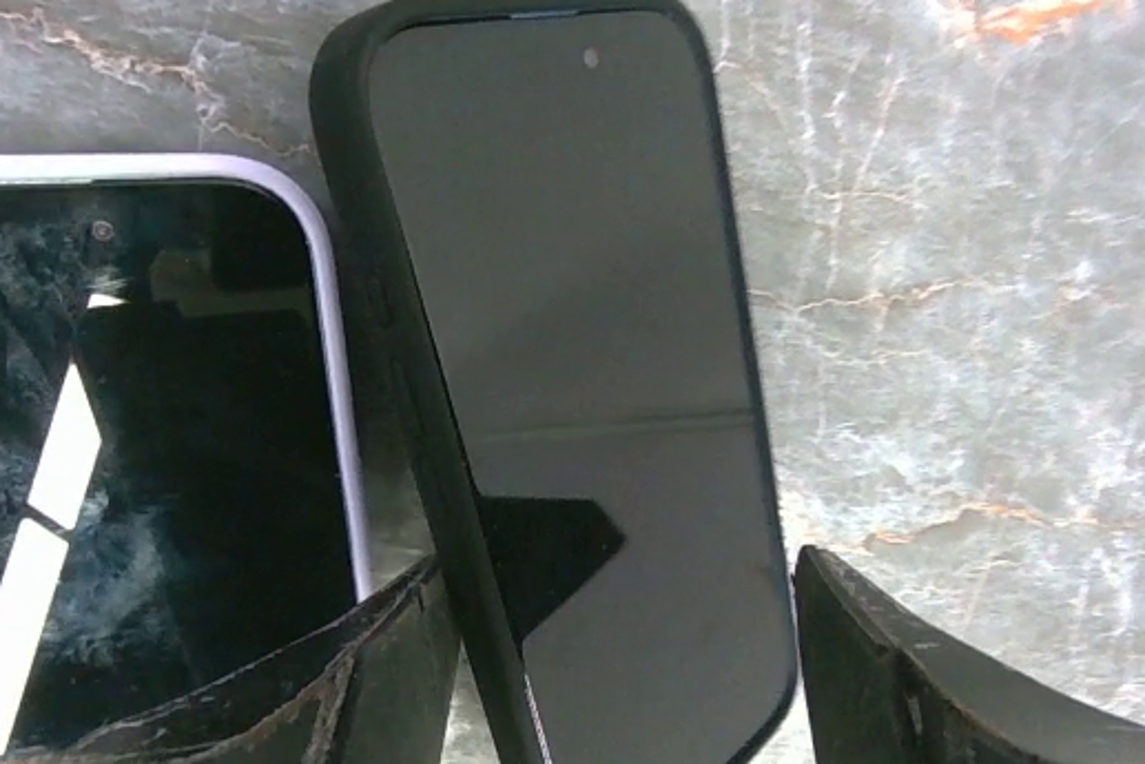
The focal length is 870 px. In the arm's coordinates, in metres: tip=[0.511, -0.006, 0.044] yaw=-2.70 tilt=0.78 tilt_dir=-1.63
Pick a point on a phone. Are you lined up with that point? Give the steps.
Phone: pixel (521, 145)
Going straight down, the gripper lands at: (611, 552)
Gap right in the picture ≈ -0.015 m
Gap up in the picture ≈ 0.069 m
Picture right, in the arm's axes = (cos(yaw), sin(yaw)) = (cos(-2.70), sin(-2.70)) = (-0.904, -0.427)
Picture up, in the arm's axes = (-sin(yaw), cos(yaw)) = (0.427, -0.904)
Move = gap right × picture right + gap up × picture up = -0.015 × (-0.904, -0.427) + 0.069 × (0.427, -0.904) = (0.043, -0.056) m
Target = tip + move = (0.511, -0.006) + (0.043, -0.056) = (0.554, -0.062) m
Distance to move = √(0.043² + (-0.056)²) = 0.071 m
Lined up (within 0.02 m)? 0.071 ≥ 0.02, so no
